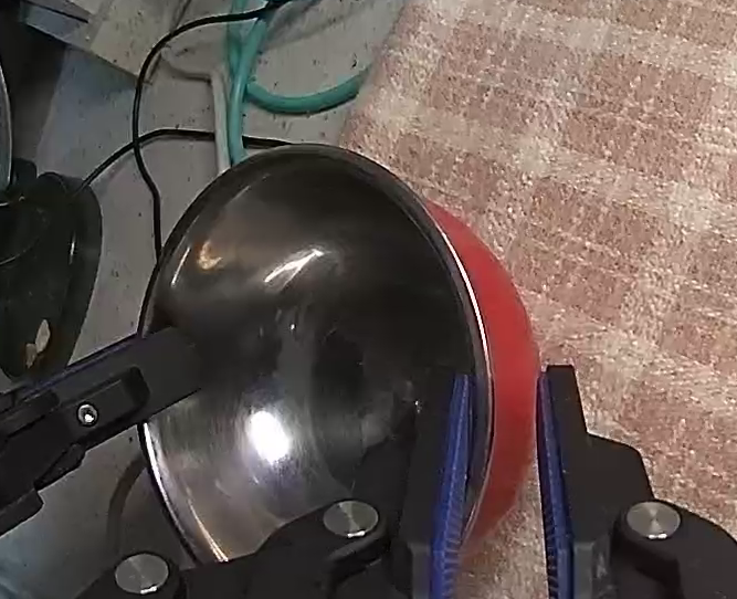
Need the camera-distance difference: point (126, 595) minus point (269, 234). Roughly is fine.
-110 millimeters

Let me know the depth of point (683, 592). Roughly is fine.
64 millimeters

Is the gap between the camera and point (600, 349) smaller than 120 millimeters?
no

